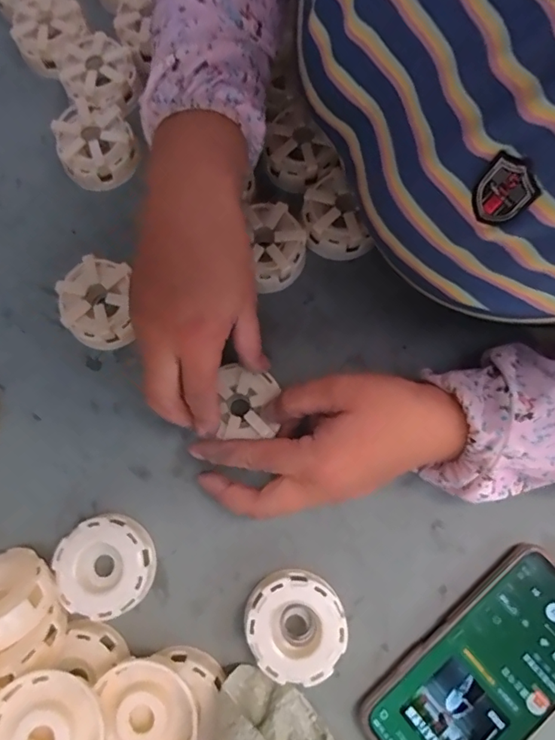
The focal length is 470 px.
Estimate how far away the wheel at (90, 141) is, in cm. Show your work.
Opposite edges: (96, 106), (96, 191)
Actual size ≈ 7.3 cm
Size in the image = 191 - 106 = 85 px
Distance from the camera = focal length · actual size / size in the image = 470 · 7.3 / 85 = 40.4 cm
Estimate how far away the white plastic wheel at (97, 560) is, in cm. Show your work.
Opposite edges: (105, 513), (105, 621)
Actual size ≈ 7.4 cm
Size in the image = 621 - 513 = 108 px
Distance from the camera = focal length · actual size / size in the image = 470 · 7.4 / 108 = 32.2 cm
